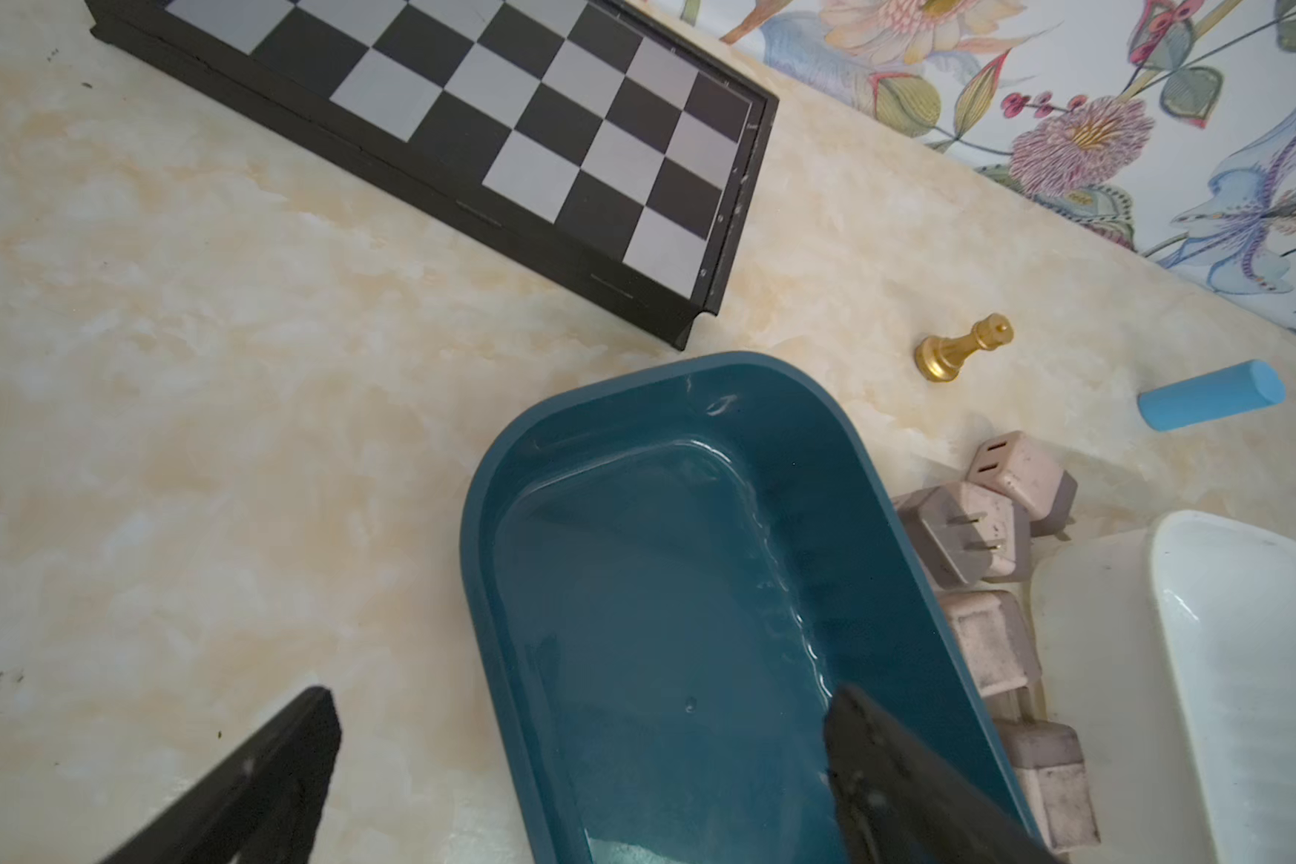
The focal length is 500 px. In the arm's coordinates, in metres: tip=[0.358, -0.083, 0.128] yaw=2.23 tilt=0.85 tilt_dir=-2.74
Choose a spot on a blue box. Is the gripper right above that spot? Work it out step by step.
Blue box: pixel (476, 539)
Spot straight below the gripper: (506, 672)
Gap right in the picture ~ -0.019 m
Gap up in the picture ~ 0.040 m
Picture right, in the arm's axes = (cos(yaw), sin(yaw)) = (cos(2.23), sin(2.23)) = (-0.612, 0.790)
Picture up, in the arm's axes = (-sin(yaw), cos(yaw)) = (-0.790, -0.612)
Move = gap right * picture right + gap up * picture up = -0.019 * (-0.612, 0.790) + 0.040 * (-0.790, -0.612) = (-0.020, -0.039) m
Target = tip + move = (0.358, -0.083) + (-0.020, -0.039) = (0.338, -0.122) m
Length of the move = sqrt((-0.020)**2 + (-0.039)**2) = 0.044 m
Lined up (within 0.02 m)? 0.044 >= 0.02, so no
